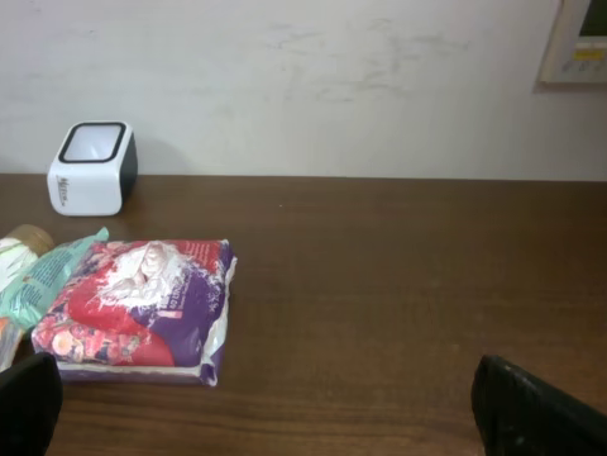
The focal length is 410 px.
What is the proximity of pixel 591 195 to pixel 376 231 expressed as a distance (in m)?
0.345

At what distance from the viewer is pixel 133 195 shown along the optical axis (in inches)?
21.78

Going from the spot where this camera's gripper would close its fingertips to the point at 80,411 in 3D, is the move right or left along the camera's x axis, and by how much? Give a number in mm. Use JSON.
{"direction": "left", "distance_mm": 143}

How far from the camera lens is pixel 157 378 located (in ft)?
0.911

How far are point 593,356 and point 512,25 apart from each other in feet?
1.370

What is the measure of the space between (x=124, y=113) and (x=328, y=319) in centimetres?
43.3

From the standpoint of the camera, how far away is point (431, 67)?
571 mm

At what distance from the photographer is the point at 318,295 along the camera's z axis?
38.7cm

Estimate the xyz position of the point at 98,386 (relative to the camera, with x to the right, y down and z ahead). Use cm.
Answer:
(-14.9, 11.6, 28.4)

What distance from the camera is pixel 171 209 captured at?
52.4 cm

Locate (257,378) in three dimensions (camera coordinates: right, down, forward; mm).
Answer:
(-35, 111, 301)

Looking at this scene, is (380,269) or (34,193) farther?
(34,193)

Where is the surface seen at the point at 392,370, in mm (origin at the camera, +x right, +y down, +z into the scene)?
(66, 107, 317)

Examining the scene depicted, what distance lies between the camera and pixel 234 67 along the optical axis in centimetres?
55.5

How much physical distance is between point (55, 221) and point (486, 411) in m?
0.528

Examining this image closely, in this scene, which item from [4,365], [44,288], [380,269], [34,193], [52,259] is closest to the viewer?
[4,365]

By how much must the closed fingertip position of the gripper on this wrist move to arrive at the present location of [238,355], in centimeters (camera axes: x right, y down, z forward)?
(-4.2, 6.5, 22.5)

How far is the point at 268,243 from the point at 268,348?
15.8 centimetres

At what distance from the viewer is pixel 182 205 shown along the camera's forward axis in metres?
0.536

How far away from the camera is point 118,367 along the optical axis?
25.8 cm

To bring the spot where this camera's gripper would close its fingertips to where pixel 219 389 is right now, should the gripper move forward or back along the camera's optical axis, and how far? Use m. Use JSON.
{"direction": "forward", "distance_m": 0.195}

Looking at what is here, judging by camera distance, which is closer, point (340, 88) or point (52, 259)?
point (52, 259)

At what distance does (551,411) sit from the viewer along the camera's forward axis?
73 millimetres

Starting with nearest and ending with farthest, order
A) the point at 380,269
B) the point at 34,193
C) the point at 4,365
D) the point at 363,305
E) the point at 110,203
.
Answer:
the point at 4,365 → the point at 363,305 → the point at 380,269 → the point at 110,203 → the point at 34,193

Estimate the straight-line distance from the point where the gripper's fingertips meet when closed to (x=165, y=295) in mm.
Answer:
207

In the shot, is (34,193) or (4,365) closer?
(4,365)

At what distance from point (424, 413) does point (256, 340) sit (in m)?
0.134
